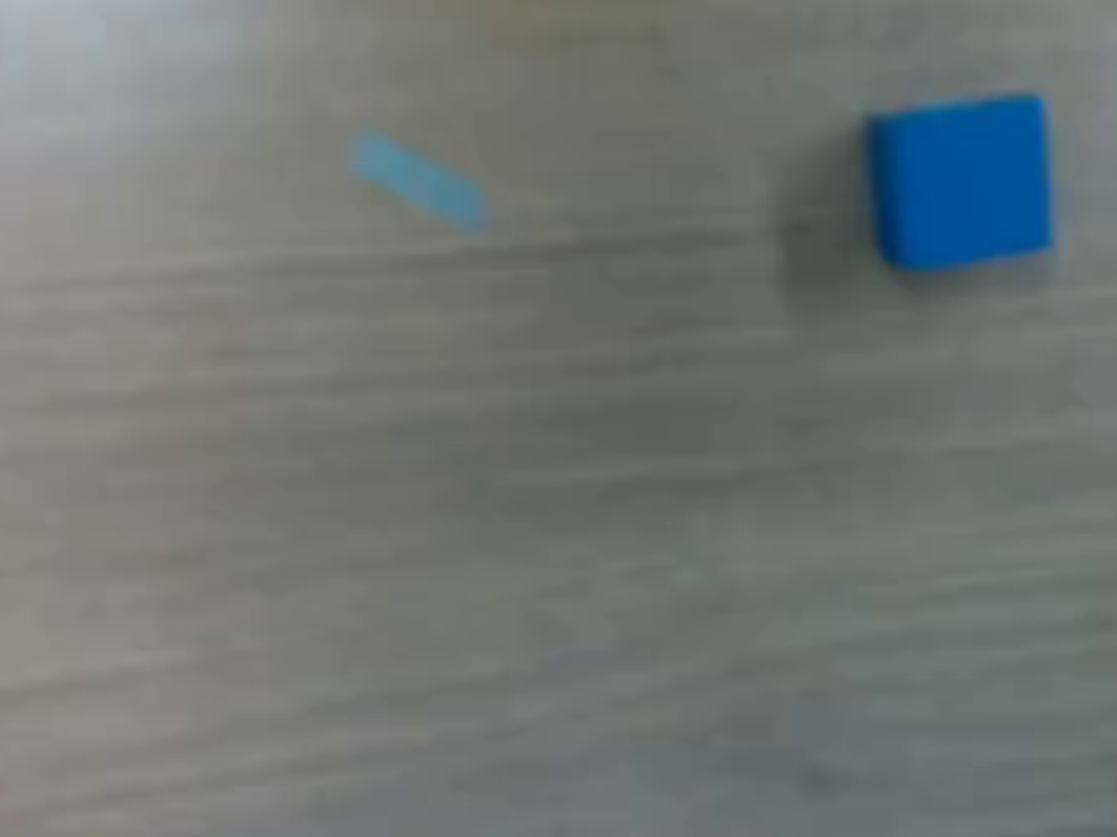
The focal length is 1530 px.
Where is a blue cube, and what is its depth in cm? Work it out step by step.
Pixel: (961, 170)
Edge pixels: (876, 193), (1047, 175)
Size in the image = √((1047 - 876)² + (193 - 175)²) = 172 px
Physical size ≈ 2.8 cm
Distance from the camera = focal length × physical size / size in the image = 1530 × 2.8 / 172 = 24.9 cm
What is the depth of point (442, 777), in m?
0.294
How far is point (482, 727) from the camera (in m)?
0.293
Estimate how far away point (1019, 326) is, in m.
0.284
